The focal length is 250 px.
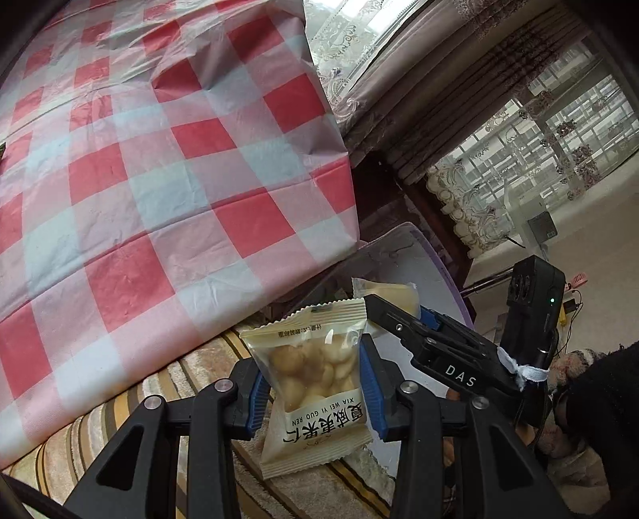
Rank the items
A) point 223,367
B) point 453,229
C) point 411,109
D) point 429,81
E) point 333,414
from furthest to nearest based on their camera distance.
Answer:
point 453,229, point 411,109, point 429,81, point 223,367, point 333,414

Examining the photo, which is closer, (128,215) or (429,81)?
(128,215)

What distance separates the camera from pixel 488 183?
1.228 metres

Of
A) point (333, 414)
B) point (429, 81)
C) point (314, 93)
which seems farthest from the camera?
point (429, 81)

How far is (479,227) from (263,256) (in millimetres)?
1704

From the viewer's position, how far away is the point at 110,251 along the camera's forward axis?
0.127 metres

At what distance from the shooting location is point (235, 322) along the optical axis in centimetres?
16.2

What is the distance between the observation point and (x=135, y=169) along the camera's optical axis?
0.152 meters

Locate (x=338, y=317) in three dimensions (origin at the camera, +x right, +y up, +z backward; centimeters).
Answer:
(1.1, -2.1, -11.9)

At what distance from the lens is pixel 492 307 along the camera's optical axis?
1274mm

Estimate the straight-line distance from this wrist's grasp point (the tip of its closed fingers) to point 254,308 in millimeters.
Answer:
61

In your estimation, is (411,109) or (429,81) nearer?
(429,81)

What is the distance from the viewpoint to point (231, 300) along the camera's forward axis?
0.161 meters

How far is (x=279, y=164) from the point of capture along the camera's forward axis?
230 millimetres

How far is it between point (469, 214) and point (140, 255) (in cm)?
177.5

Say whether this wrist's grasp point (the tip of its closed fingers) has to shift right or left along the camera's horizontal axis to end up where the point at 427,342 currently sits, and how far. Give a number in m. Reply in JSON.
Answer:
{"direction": "right", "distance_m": 0.066}

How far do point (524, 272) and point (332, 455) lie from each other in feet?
0.607

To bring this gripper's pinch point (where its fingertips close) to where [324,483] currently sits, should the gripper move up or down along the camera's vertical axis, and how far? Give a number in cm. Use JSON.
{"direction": "down", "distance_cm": 7.1}

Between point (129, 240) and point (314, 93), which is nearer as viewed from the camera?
point (129, 240)

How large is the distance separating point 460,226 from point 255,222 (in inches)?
67.72

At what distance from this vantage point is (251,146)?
0.222 metres

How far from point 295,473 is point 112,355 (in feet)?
0.410

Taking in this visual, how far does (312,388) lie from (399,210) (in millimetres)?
1706

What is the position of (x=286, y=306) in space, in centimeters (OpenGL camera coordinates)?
(-2.6, -2.6, -21.1)

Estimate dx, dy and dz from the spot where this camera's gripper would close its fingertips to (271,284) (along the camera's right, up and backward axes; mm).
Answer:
(-33, 28, -51)

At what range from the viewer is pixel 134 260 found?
135mm

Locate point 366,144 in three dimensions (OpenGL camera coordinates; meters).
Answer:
(0.245, 0.633, -1.055)
